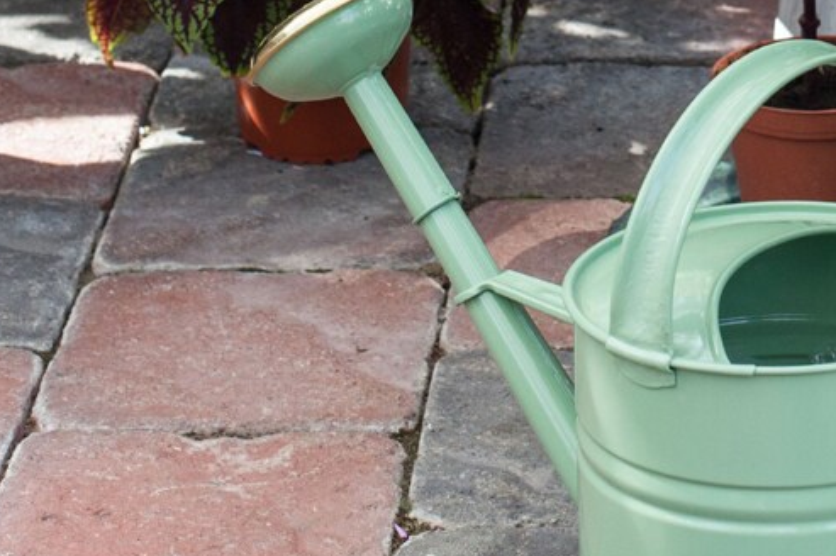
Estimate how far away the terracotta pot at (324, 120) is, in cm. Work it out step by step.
Edges: (239, 131), (408, 94)
Real size ≈ 24.4 cm
Size in the image = √((408 - 239)² + (131 - 94)²) = 173 px
Focal length ≈ 2250 px
Depth = focal length × real size / size in the image = 2250 × 24.4 / 173 = 317.3 cm
